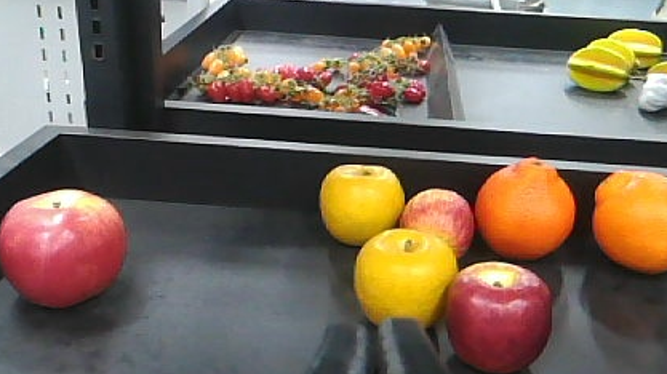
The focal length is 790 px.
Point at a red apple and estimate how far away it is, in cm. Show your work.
Position in the image: (63, 238)
Edge pixels: (45, 194), (81, 301)
Span in the image = √((81 − 45)² + (301 − 194)²) = 113 px
Physical span ≈ 8.9 cm
Depth = focal length × physical span / span in the image = 790 × 8.9 / 113 = 62.2 cm
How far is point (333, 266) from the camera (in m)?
0.72
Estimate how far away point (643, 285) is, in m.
0.73
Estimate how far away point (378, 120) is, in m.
0.90
